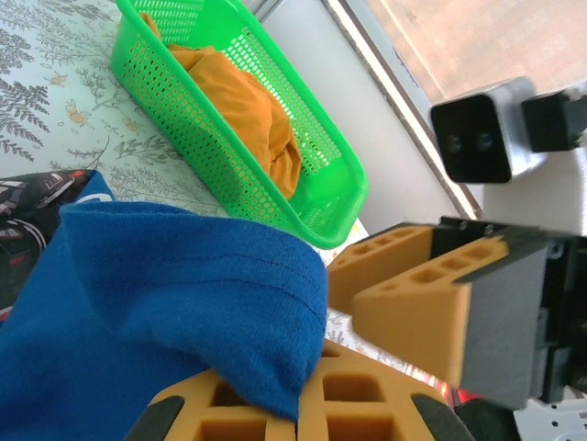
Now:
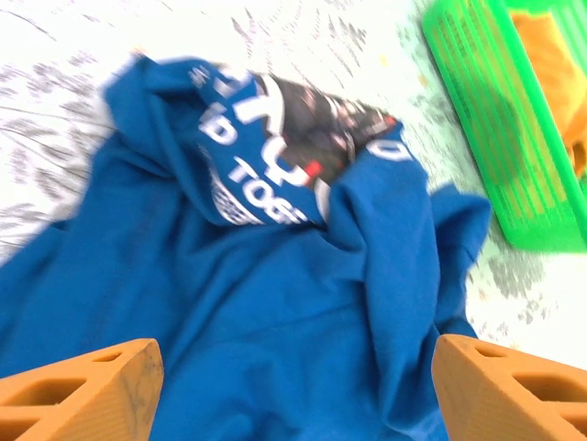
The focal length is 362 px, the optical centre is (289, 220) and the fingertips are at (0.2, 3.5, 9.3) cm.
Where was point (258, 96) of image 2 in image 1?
out of view
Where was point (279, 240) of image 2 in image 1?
out of view
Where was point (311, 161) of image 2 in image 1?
out of view
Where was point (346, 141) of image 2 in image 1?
[17, 228]
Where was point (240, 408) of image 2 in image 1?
out of view
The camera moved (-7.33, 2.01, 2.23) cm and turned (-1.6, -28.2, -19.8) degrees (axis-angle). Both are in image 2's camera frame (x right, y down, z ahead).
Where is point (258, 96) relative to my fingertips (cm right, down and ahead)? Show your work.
Same point in image 1: out of view, so can't triangulate
Estimated depth ≈ 18.2 cm
Right of the camera = (x − centre x) × depth ÷ focal length = (258 − 289) × 18.2 ÷ 362 = -1.6 cm
Down from the camera = (y − centre y) × depth ÷ focal length = (96 − 220) × 18.2 ÷ 362 = -6.2 cm
Offset = (right, down, depth) − fingertips = (-1.6, -6.2, 18.2) − (0.2, 3.5, 9.3) = (-1.8, -9.7, 8.9) cm
Between the fingers? no
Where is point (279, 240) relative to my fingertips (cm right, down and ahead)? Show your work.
Same point in image 1: out of view, so can't triangulate
Estimated depth ≈ 20.4 cm
Right of the camera = (x − centre x) × depth ÷ focal length = (279 − 289) × 20.4 ÷ 362 = -0.6 cm
Down from the camera = (y − centre y) × depth ÷ focal length = (240 − 220) × 20.4 ÷ 362 = 1.1 cm
Offset = (right, down, depth) − fingertips = (-0.6, 1.1, 20.4) − (0.2, 3.5, 9.3) = (-0.8, -2.4, 11.1) cm
Between the fingers? no
